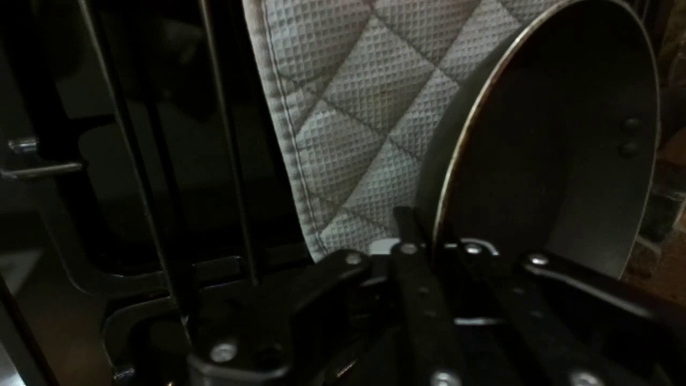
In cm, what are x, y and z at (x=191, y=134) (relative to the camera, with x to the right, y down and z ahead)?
(-10.5, -4.0, 26.4)

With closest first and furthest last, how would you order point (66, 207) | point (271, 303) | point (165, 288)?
point (271, 303)
point (66, 207)
point (165, 288)

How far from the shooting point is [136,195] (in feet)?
0.882

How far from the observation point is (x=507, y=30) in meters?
0.233

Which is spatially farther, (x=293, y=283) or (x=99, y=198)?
(x=99, y=198)

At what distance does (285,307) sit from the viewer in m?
0.099

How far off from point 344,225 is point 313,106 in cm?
8.1

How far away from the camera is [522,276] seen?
117mm

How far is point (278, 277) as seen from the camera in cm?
30.2

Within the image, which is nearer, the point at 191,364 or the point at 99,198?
the point at 191,364

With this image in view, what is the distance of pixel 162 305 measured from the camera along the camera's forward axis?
0.280 meters

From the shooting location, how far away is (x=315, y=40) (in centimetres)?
19.9

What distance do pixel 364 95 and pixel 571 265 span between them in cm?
14.1

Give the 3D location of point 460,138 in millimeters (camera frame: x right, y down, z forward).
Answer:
(39, -19, 134)

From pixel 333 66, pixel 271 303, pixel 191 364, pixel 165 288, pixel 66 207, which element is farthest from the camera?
pixel 165 288

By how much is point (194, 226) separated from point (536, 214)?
23.6 cm

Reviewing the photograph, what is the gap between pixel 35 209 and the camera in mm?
255

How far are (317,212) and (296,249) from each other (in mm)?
62

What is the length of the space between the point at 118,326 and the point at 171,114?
15.5cm

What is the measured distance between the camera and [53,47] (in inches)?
8.65

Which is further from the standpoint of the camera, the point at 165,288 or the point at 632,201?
the point at 165,288

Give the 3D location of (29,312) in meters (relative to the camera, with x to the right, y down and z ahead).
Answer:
(-0.227, 0.085, 0.282)

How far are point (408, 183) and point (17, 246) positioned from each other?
261mm
